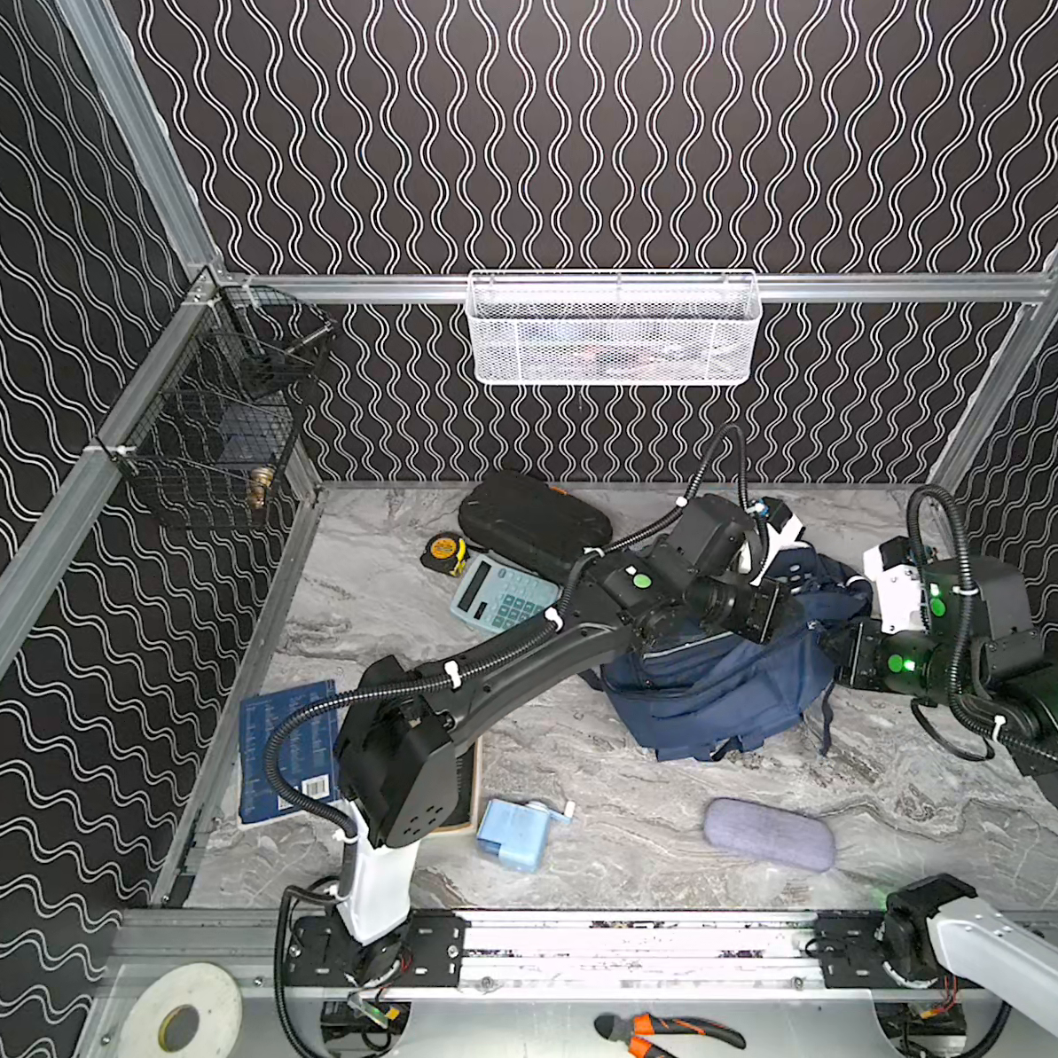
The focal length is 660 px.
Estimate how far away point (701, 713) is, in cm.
71.0
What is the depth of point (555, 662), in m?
0.525
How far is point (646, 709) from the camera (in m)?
0.758
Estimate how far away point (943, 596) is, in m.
0.512
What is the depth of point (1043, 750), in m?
0.435
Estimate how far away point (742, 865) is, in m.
0.822
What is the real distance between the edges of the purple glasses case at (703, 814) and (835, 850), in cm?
16.6
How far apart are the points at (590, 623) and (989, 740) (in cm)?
30.6
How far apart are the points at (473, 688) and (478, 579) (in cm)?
57.6
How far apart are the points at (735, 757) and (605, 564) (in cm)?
45.5
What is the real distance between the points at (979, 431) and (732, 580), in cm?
74.6
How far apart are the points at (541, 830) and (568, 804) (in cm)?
7.3
